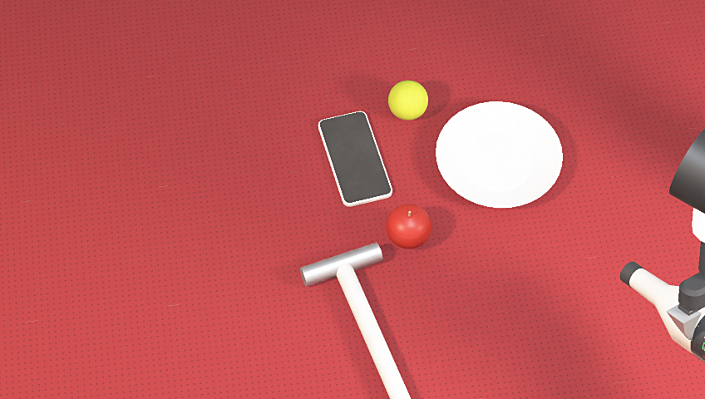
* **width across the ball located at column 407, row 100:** 0.2 ft
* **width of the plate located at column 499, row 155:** 0.6 ft
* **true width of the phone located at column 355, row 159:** 0.2 ft
